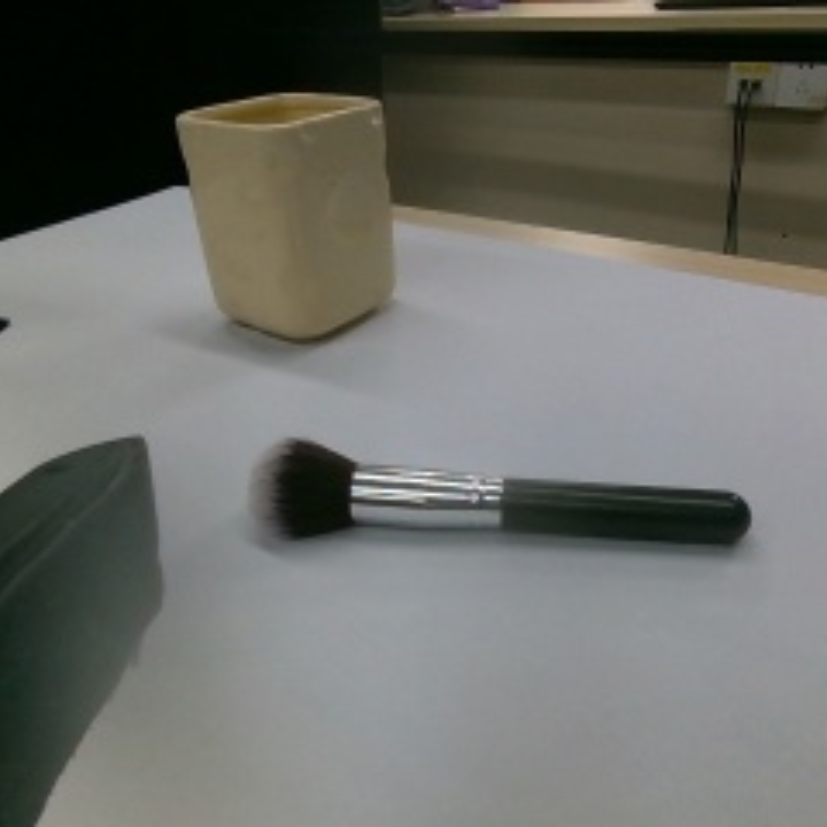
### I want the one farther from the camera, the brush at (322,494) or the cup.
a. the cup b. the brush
a. the cup

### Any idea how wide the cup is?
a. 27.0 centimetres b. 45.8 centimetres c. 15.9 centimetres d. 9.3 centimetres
d. 9.3 centimetres

